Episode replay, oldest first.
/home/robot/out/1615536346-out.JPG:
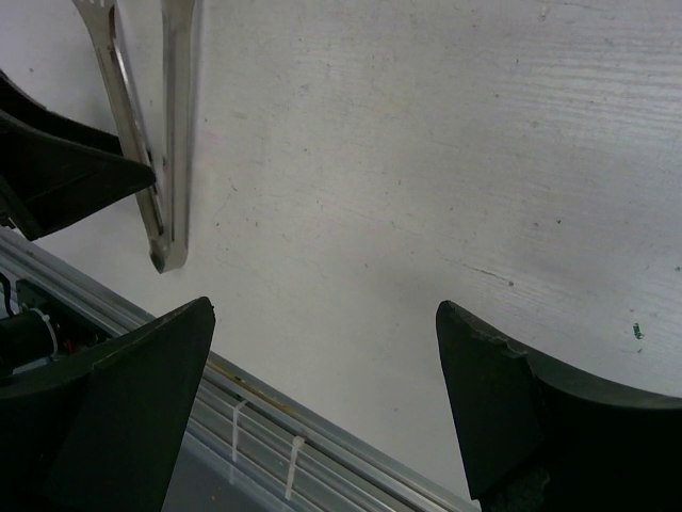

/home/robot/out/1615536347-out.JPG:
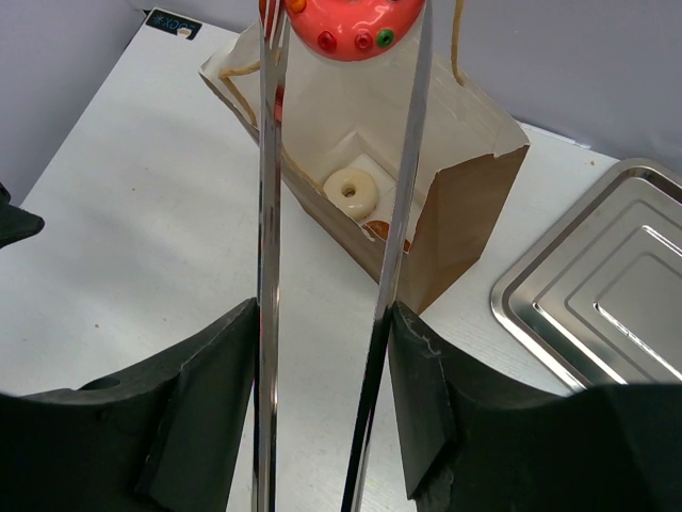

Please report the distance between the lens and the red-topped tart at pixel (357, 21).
~165 mm
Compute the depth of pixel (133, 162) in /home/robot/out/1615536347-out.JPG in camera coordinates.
~642 mm
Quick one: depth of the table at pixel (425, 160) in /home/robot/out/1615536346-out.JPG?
~238 mm
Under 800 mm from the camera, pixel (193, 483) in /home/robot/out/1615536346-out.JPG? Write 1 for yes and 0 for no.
1
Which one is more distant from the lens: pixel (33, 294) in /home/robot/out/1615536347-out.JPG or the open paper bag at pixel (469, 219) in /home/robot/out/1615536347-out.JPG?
pixel (33, 294) in /home/robot/out/1615536347-out.JPG
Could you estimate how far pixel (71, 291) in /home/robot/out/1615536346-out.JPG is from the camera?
~507 mm
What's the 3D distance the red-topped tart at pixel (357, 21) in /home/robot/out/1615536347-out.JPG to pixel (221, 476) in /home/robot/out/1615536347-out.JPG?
~165 mm
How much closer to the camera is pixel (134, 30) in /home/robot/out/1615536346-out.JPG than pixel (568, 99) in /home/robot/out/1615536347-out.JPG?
124 mm
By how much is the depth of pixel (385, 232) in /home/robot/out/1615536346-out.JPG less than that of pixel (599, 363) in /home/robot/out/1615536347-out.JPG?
178 mm
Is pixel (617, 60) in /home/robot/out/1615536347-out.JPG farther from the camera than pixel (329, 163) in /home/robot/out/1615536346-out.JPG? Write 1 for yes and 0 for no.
1
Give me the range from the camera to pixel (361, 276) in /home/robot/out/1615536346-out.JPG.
~279 mm
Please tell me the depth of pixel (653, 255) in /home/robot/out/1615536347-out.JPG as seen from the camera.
~455 mm
